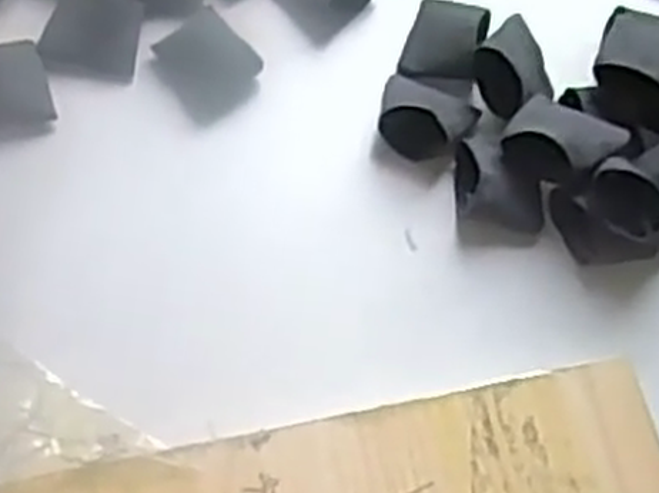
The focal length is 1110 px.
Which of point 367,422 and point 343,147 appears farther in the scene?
point 343,147

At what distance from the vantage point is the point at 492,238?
471 mm

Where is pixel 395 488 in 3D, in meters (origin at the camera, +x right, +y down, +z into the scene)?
(0.024, 0.088, 0.403)

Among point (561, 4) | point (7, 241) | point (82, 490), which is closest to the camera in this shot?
point (82, 490)

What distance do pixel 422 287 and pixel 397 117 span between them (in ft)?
0.24

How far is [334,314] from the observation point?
1.512 feet

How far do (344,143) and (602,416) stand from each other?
0.16 meters

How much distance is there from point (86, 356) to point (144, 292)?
0.04 m

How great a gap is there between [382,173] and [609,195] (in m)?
0.10

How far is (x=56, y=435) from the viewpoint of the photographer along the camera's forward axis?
0.40 metres

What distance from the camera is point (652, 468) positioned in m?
0.42

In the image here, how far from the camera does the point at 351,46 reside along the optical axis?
1.695 feet

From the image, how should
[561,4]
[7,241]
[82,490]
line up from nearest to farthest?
[82,490] < [7,241] < [561,4]

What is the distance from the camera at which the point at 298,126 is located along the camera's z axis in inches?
19.47

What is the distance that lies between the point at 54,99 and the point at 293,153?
107 mm

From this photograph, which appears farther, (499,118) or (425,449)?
(499,118)

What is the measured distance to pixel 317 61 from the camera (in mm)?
510

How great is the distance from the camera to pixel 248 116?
0.49 meters

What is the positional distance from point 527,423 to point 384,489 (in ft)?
0.20

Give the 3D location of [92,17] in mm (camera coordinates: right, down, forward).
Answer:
(-108, -104, 496)

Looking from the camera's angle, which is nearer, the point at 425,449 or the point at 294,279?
the point at 425,449

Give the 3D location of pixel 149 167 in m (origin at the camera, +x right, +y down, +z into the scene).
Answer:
(-0.078, -0.034, 0.475)

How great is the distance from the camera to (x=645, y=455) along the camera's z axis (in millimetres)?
422
